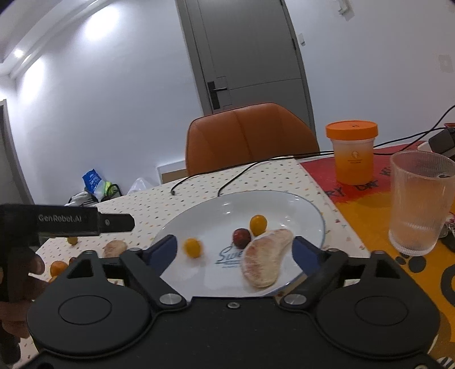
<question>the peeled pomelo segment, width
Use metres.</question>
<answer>0.043 meters</answer>
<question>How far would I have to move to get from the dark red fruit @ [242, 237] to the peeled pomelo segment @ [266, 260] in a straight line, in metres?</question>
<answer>0.050 meters</answer>
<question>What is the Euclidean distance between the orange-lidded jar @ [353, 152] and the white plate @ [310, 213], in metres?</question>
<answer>0.169 meters</answer>
